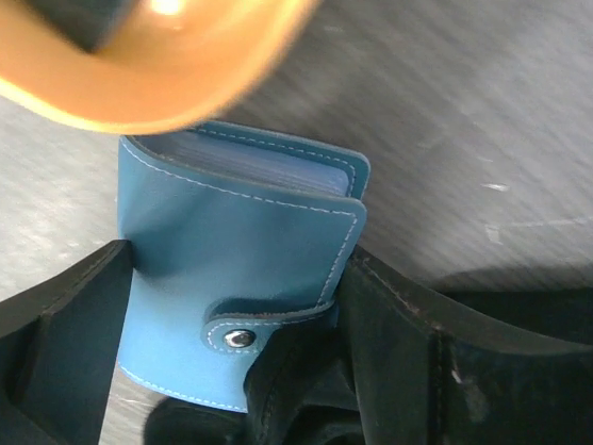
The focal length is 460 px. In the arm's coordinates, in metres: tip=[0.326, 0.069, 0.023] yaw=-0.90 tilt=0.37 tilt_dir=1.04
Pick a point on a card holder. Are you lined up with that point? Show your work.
Card holder: pixel (241, 210)
Going straight down, the gripper lands at: (231, 251)
Offset right in the image ≈ 0.006 m
Offset up in the image ≈ 0.031 m
Image right, in the arm's axes = (cos(yaw), sin(yaw)) = (cos(-0.90), sin(-0.90)) = (0.622, -0.783)
Image up, in the arm's axes = (-sin(yaw), cos(yaw)) = (0.783, 0.622)
Move = offset right × image right + offset up × image up = 0.006 × (0.622, -0.783) + 0.031 × (0.783, 0.622) = (0.028, 0.015) m
New position = tip + move = (0.326, 0.069) + (0.028, 0.015) = (0.354, 0.084) m
Length of the move = √(0.028² + 0.015²) = 0.032 m
Lined up (within 0.02 m)? 0.032 ≥ 0.02, so no
